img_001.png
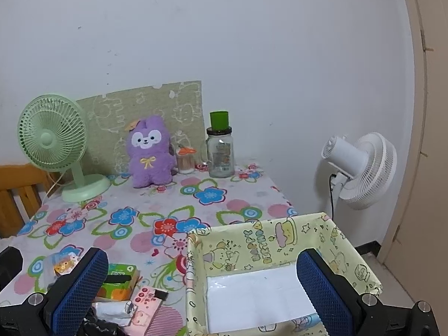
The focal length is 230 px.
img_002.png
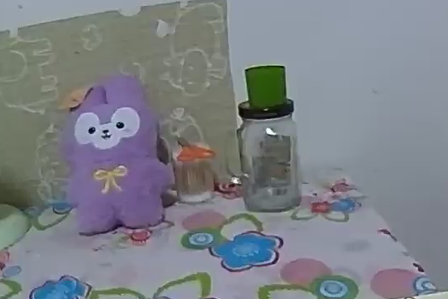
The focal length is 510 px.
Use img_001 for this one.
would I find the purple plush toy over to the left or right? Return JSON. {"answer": "left"}
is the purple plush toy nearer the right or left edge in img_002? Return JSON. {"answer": "left"}
